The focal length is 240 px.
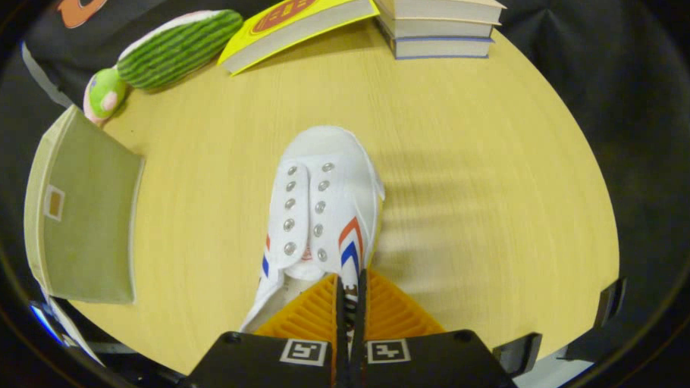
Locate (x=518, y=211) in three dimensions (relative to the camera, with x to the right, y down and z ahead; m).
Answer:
(0.193, 0.026, 0.223)

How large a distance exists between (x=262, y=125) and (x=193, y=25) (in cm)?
29.3

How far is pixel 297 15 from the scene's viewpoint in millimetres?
258

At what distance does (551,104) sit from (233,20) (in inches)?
23.88

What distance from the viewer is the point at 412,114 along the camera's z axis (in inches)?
10.94

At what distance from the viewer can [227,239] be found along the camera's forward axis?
0.241 meters

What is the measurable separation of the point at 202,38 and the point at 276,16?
0.149 meters

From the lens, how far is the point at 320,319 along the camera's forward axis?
9.7cm

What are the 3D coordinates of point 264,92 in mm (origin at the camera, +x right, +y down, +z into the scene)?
(-122, -172, 321)

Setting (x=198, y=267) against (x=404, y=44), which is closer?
(x=198, y=267)

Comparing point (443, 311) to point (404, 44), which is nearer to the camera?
point (443, 311)

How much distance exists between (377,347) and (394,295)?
0.155 feet

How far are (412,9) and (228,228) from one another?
389 millimetres

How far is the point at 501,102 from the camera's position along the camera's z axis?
272 mm

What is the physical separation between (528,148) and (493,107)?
82mm

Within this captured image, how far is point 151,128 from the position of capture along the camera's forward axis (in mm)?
324

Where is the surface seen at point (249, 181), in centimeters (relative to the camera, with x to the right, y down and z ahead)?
(-10.9, -1.5, 26.6)

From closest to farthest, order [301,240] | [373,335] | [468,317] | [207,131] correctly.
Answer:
[373,335], [301,240], [468,317], [207,131]

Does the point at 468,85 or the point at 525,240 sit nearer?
the point at 525,240

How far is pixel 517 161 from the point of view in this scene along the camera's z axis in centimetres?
24.2

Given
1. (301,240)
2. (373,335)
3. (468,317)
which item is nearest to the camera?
(373,335)

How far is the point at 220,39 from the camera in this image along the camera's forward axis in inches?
12.77

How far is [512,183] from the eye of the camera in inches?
9.23
